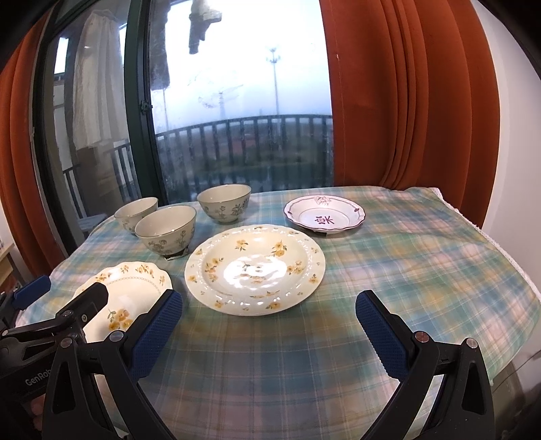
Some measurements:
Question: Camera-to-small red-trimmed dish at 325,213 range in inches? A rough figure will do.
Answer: 19 inches

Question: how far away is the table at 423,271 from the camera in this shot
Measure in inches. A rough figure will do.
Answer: 11 inches

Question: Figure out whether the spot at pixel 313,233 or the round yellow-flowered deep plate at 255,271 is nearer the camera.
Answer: The round yellow-flowered deep plate at 255,271

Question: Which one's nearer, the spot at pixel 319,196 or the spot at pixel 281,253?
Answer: The spot at pixel 281,253

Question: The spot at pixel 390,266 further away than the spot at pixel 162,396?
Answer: Yep

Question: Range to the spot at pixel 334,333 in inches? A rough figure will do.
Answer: 9 inches

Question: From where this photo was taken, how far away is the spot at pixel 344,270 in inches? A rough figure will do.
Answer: 12 inches

